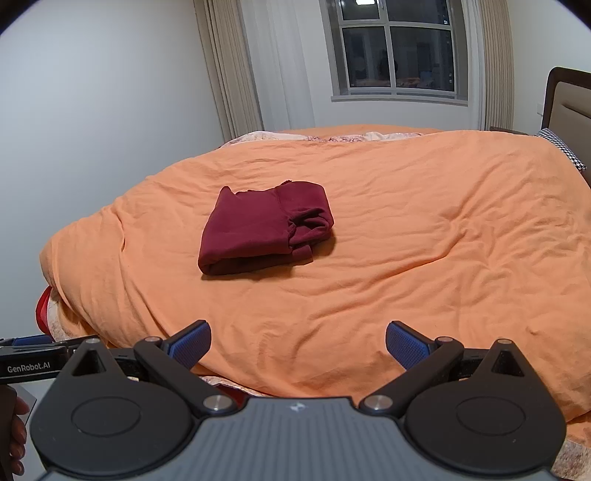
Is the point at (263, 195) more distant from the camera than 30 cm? yes
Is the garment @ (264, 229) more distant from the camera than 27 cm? yes
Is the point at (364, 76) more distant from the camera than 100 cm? yes
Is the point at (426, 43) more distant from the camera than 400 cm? no
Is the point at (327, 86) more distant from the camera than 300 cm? no
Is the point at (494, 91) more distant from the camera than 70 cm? yes
